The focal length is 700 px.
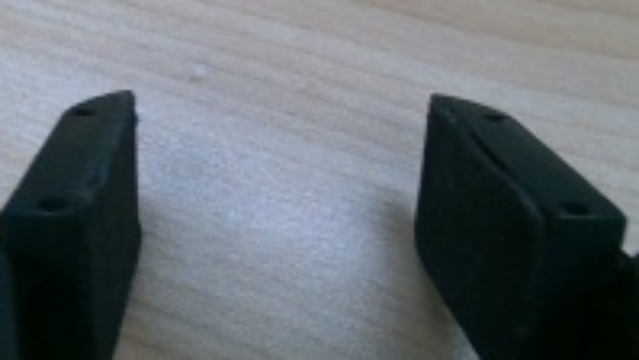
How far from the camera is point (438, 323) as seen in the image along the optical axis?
107mm

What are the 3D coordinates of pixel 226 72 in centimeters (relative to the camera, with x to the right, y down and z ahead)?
(-1.7, -1.9, 12.1)

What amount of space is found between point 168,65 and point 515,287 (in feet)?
0.235

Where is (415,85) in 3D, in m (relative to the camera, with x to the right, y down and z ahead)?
(0.016, -0.017, 0.125)

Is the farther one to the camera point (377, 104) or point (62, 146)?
point (377, 104)

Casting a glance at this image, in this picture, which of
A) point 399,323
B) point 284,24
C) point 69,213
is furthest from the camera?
point 284,24

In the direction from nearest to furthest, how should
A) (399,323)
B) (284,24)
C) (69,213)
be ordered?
1. (69,213)
2. (399,323)
3. (284,24)

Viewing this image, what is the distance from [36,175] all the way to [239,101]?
0.053 metres

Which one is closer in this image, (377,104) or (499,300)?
(499,300)

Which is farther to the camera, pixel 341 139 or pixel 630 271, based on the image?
pixel 341 139

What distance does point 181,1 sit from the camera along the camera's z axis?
12.7 centimetres

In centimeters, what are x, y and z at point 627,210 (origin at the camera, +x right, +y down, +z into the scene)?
(4.8, 0.5, 11.9)

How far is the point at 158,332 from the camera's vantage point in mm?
101

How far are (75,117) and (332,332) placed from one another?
4.8 cm

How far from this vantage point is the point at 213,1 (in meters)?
0.128

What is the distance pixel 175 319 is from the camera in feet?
0.334

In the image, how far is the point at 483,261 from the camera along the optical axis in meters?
0.082

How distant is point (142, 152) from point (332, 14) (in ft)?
0.146

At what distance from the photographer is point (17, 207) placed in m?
0.064

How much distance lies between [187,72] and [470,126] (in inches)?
2.15

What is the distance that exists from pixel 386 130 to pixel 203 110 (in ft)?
0.102

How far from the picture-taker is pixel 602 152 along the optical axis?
0.123 m

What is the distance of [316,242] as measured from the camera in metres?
0.110
